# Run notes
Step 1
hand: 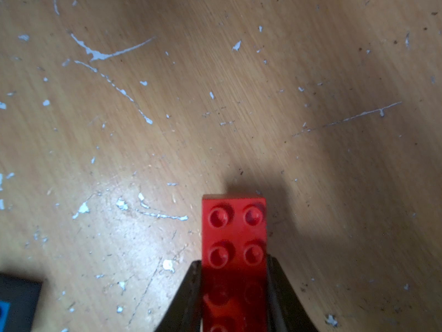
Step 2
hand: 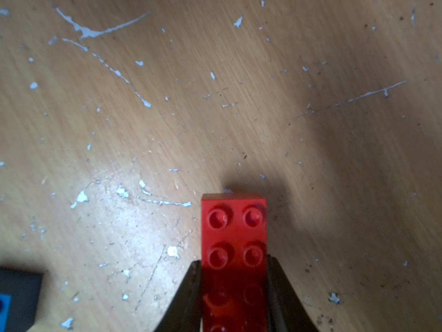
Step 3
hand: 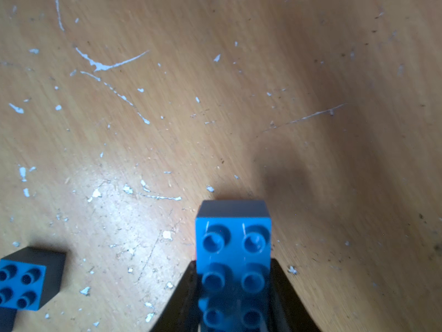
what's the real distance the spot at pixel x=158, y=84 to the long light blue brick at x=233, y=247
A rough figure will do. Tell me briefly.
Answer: Roughly 6 in.
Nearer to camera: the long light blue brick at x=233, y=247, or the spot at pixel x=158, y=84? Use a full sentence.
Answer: The nearer one is the long light blue brick at x=233, y=247.
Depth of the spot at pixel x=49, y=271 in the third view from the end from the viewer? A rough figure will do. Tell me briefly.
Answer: Around 5 in.
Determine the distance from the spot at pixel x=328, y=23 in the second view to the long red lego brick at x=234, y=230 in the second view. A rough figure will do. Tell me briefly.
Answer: ~6 in
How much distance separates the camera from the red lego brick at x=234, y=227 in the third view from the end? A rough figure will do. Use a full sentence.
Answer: The red lego brick at x=234, y=227 in the third view from the end sits about 3 in away.
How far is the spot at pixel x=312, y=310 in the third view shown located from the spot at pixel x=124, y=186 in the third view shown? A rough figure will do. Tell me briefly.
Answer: Around 8 in, point to point.
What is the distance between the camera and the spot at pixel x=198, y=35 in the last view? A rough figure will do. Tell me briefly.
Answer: Close to 6 in.
